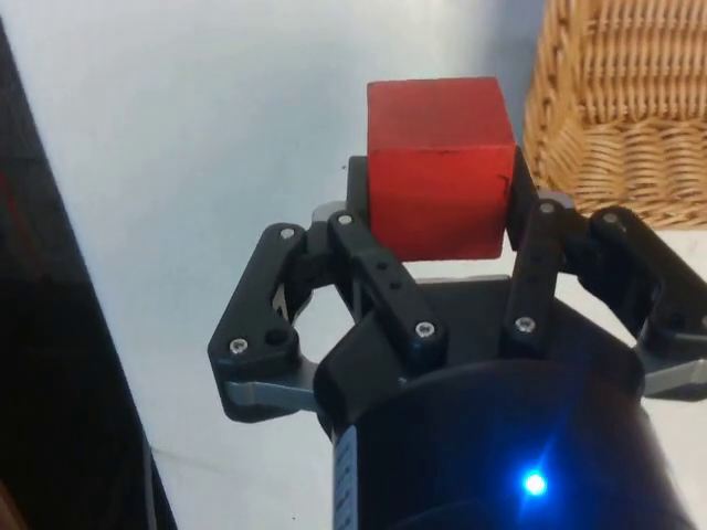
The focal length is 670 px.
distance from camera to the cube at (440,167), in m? 0.189 meters
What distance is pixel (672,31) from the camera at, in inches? 13.4 inches
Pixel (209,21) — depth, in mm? 357 millimeters
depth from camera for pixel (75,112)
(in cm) 39.6 centimeters
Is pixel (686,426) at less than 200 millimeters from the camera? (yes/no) No
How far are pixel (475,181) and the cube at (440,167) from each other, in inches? 0.5 inches
